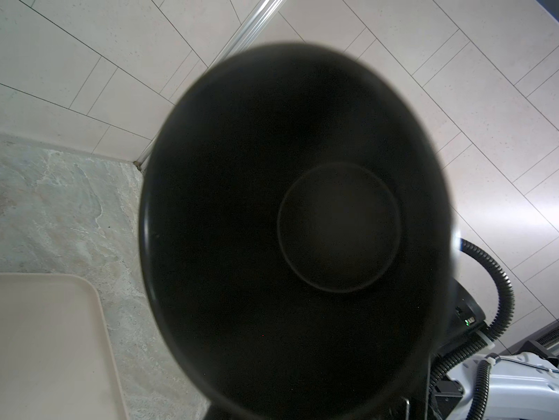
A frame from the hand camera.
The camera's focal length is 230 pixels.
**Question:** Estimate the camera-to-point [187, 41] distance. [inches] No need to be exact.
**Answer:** 22

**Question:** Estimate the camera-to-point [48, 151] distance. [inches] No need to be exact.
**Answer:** 17

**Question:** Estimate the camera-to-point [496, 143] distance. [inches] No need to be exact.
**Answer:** 24

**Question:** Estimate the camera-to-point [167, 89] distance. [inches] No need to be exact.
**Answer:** 24

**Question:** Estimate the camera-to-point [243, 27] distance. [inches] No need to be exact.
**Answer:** 25

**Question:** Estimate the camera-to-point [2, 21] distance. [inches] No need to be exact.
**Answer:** 12

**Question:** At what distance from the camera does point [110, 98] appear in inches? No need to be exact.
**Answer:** 20

